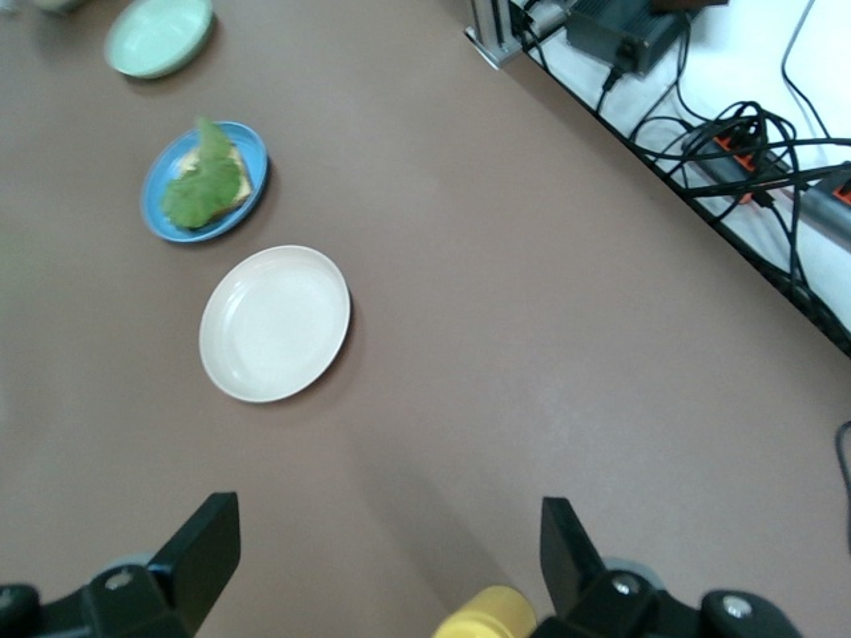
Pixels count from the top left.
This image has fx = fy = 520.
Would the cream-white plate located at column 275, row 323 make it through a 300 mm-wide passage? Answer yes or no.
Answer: Yes
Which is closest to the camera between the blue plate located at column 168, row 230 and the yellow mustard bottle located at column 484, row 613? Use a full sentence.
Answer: Weighing the blue plate located at column 168, row 230 against the yellow mustard bottle located at column 484, row 613 for camera distance, the nearer is the yellow mustard bottle.
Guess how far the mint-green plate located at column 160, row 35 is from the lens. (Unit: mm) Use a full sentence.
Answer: In camera coordinates, the mint-green plate located at column 160, row 35 has a depth of 895 mm.
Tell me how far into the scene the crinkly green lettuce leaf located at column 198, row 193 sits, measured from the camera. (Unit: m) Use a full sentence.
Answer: Measured from the camera, the crinkly green lettuce leaf located at column 198, row 193 is 0.700 m away.
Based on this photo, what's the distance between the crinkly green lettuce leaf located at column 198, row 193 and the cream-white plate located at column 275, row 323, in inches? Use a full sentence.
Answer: The Euclidean distance from the crinkly green lettuce leaf located at column 198, row 193 to the cream-white plate located at column 275, row 323 measures 9.0 in.
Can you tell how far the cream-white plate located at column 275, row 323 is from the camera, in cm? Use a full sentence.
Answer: The camera sees the cream-white plate located at column 275, row 323 at a depth of 63.3 cm.
